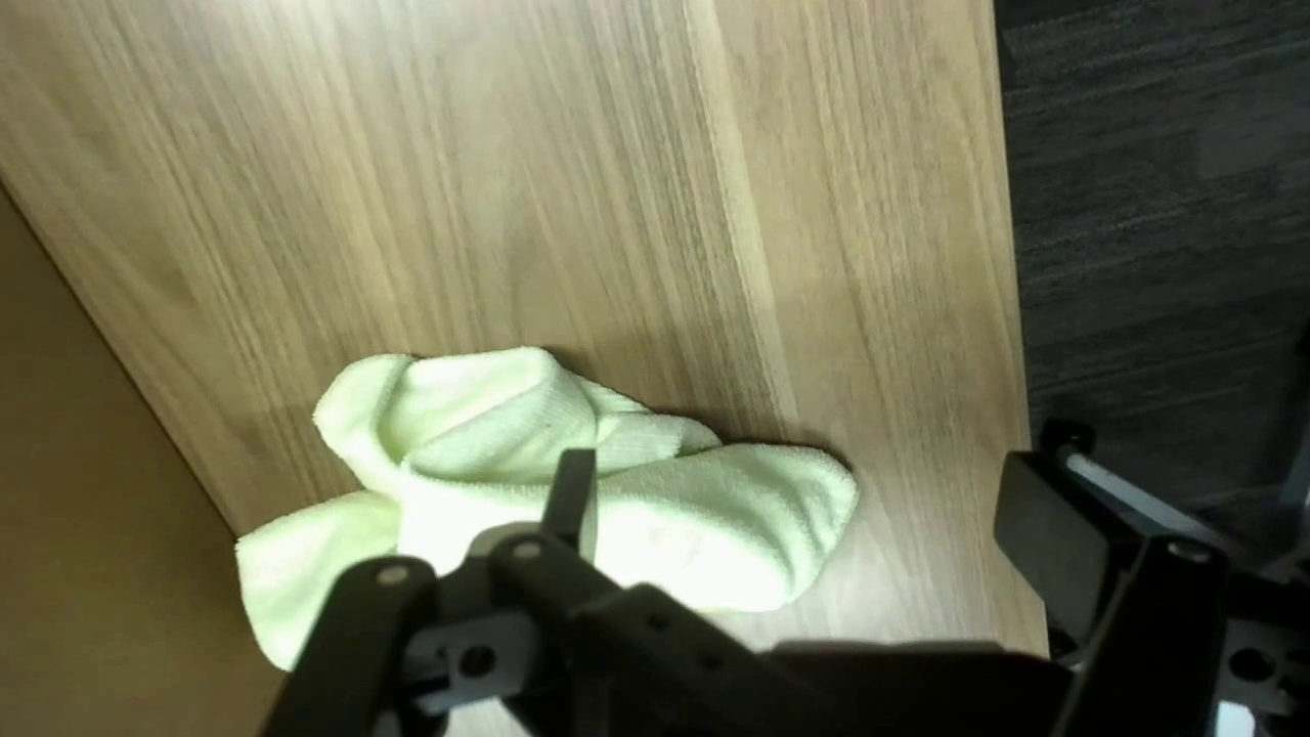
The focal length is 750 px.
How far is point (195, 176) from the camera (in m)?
0.323
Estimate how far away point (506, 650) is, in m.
0.114
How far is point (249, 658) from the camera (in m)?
0.369
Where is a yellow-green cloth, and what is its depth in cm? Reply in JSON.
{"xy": [697, 553], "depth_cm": 31.9}
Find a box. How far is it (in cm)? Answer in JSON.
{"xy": [103, 491], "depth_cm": 32.2}
